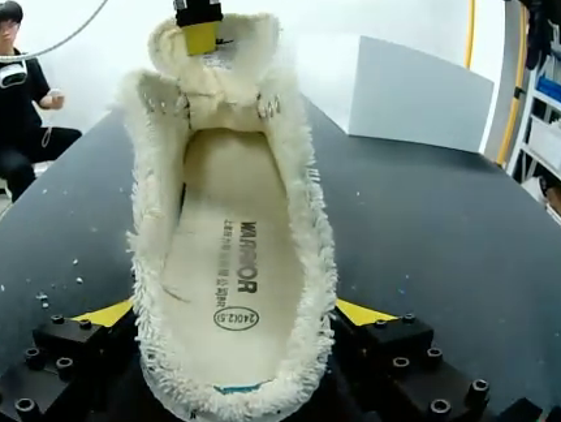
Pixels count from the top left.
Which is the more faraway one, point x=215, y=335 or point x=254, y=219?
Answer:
point x=254, y=219
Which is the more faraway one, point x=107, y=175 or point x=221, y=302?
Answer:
point x=107, y=175
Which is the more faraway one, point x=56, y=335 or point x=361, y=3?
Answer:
point x=361, y=3
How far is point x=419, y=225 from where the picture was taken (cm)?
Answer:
20.3
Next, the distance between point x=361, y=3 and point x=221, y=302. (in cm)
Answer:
173.7
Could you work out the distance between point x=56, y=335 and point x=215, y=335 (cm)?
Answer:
5.7
